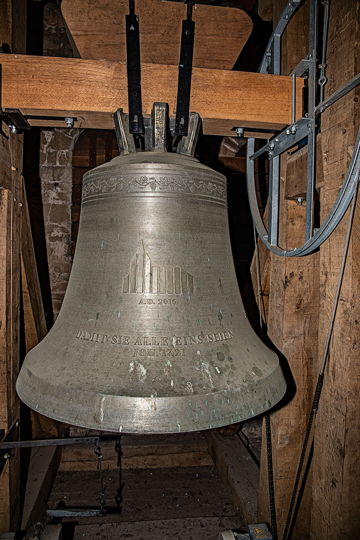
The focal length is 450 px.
Of the pair the bronze bell located at (151, 303) and the bell lip located at (152, 407), the one farther out is the bronze bell.
By my estimate, the inscription "damit sie alle eins seien" located at (154, 339) is 5.8 feet from the camera.
Pixel (348, 68) appears at a camera distance of 7.2 feet.
Measured from the camera, pixel (114, 395) is 5.2 feet away.
